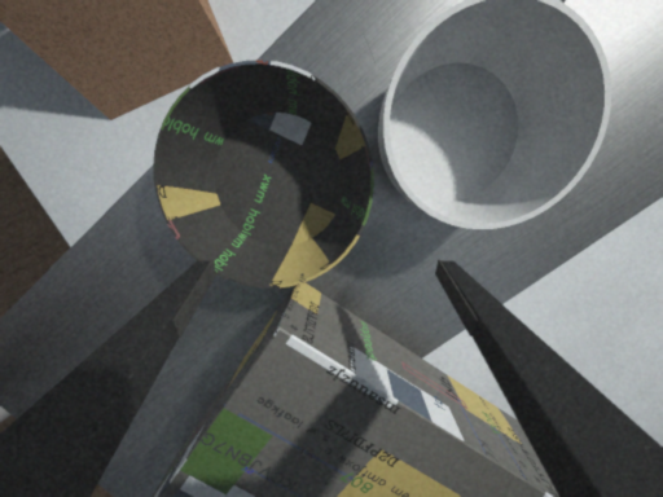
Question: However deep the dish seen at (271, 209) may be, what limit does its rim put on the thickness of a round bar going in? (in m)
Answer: Roughly 0.116 m

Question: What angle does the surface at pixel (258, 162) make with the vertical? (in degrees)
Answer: Roughly 90°

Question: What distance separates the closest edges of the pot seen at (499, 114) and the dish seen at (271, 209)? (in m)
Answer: Roughly 0.006 m

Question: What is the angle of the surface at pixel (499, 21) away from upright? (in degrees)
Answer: Roughly 3°

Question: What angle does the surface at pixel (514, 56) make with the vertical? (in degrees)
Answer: Roughly 10°

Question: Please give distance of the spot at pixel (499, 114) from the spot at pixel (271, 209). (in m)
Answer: Roughly 0.159 m

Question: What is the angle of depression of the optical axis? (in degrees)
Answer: Roughly 76°

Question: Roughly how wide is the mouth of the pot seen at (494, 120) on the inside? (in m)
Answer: Roughly 0.097 m

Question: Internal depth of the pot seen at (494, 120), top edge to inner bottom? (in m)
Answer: Roughly 0.055 m

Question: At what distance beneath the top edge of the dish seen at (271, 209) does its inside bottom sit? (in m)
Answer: Roughly 0.042 m

